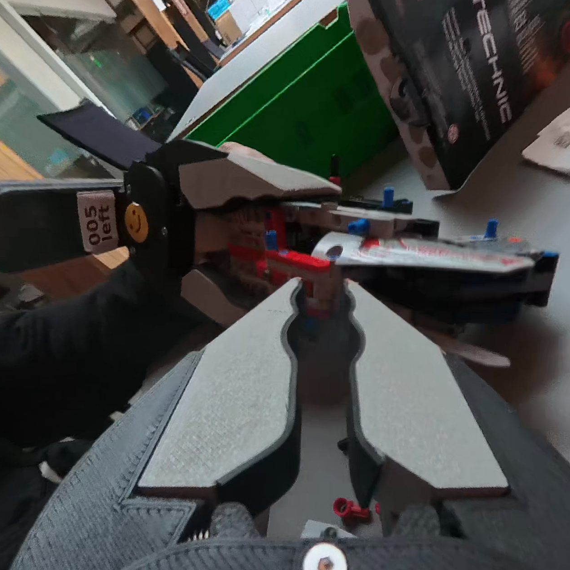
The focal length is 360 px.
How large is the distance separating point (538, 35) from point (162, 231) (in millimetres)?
298

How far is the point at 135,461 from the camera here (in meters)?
0.068

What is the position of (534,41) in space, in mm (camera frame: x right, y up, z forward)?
(180, 174, 261)

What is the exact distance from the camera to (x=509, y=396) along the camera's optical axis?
0.475 feet

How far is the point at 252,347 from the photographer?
0.097 meters

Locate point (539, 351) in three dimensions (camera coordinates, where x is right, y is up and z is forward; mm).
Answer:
(115, -30, 149)

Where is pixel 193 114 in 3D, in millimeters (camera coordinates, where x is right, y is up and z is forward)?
(-204, 388, 917)

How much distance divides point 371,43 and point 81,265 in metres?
0.971

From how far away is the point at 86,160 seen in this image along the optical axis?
4587mm

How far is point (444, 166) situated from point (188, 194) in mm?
173

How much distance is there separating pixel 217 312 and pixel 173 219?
0.063 meters

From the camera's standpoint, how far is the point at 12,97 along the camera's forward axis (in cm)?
411.8

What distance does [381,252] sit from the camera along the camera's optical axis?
139 mm

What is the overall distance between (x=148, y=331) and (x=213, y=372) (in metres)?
0.308

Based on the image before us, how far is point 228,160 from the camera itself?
0.646 ft

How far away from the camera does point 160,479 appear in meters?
0.064

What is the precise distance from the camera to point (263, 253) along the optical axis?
0.202 m

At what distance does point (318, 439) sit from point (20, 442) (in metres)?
0.361
